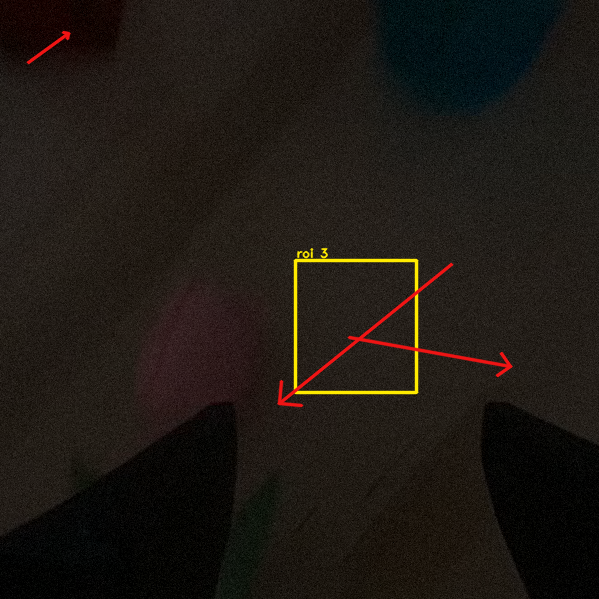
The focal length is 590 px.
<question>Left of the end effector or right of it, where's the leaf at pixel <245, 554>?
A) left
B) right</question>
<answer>A) left</answer>
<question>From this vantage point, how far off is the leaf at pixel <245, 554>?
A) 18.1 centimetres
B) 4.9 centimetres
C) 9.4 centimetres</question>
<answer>A) 18.1 centimetres</answer>
